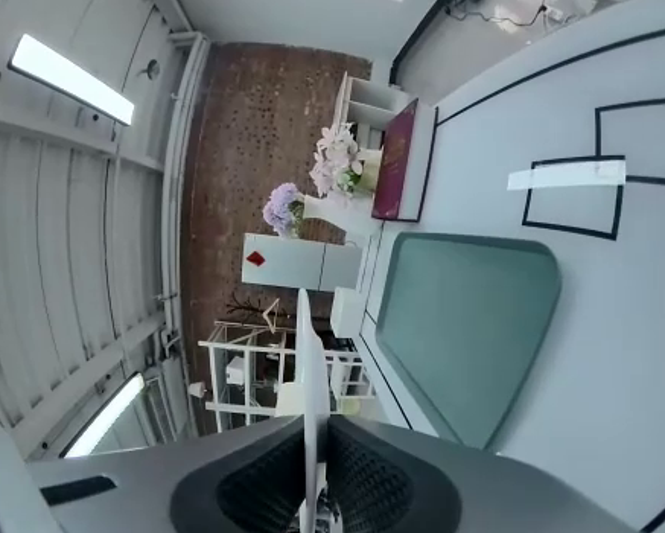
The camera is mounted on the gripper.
- So how far is the tray at column 460, row 337 from the surface at column 174, row 436 in inches?
- 164.1 in
- What's the camera depth reading for the tray at column 460, row 337 in inches?
- 10.3 in
- For this image, determine the depth of the surface at column 410, row 369. Report lengths in inches.
- 14.0 in
